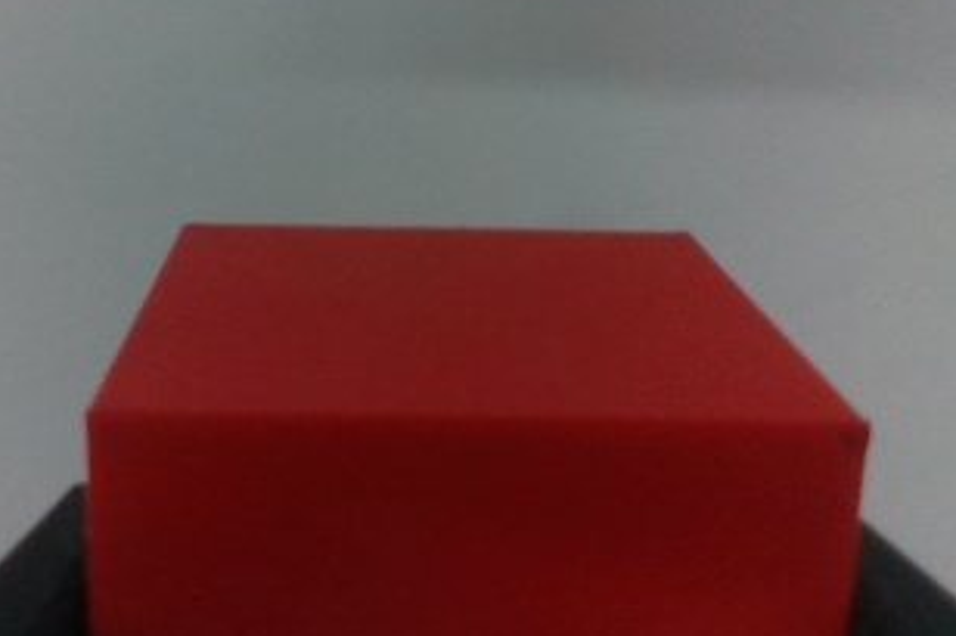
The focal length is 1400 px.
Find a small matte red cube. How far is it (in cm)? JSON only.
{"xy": [479, 454], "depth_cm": 9.0}
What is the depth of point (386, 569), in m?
0.091
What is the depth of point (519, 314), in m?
0.113
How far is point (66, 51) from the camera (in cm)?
19.2
